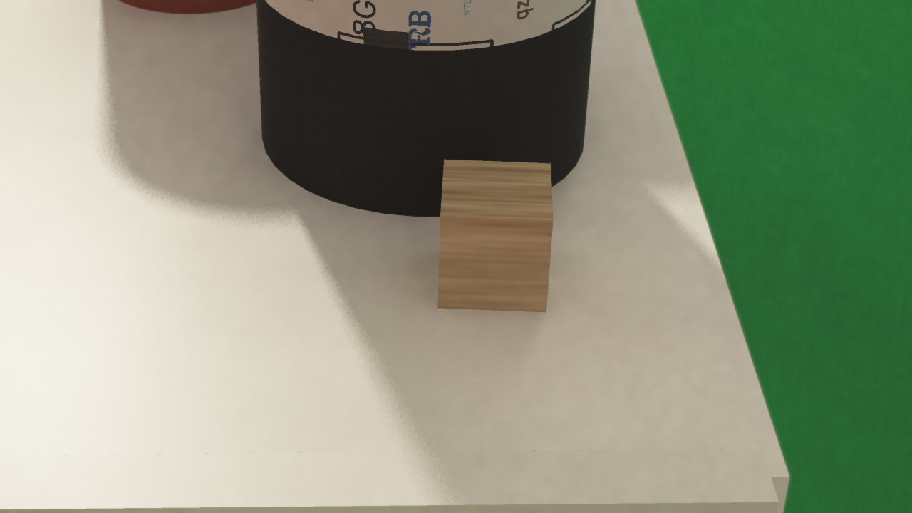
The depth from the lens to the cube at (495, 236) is 31.8 centimetres.
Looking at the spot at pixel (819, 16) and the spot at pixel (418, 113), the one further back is the spot at pixel (819, 16).
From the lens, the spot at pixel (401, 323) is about 32.3 centimetres away.
